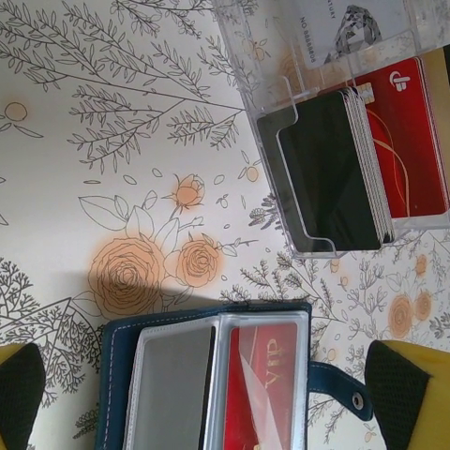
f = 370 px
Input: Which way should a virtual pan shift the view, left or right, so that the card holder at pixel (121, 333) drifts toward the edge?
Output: Right
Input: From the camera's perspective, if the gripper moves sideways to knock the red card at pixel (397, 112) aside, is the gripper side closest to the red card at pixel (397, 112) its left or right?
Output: Right
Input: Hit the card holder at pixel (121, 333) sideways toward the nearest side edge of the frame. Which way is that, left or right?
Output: Left
